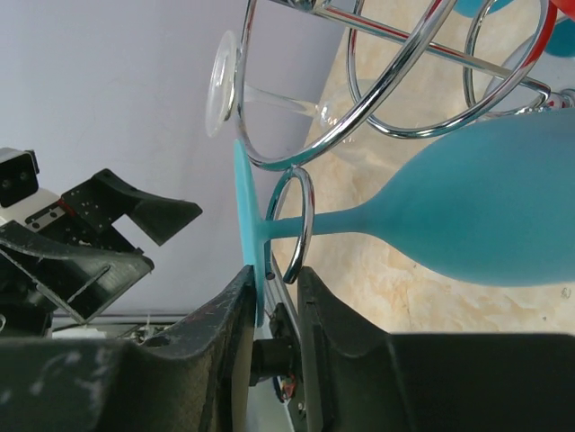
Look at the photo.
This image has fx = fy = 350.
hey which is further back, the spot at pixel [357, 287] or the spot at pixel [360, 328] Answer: spot at pixel [357, 287]
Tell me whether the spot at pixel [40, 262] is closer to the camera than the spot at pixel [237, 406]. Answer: No
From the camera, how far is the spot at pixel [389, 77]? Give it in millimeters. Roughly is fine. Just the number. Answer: 105
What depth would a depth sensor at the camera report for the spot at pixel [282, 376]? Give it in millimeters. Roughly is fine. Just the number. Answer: 602
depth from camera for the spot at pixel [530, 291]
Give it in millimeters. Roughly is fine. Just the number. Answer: 269
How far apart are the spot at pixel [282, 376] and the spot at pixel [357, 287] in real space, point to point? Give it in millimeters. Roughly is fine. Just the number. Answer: 243
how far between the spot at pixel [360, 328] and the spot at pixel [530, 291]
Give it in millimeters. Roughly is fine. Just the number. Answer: 257
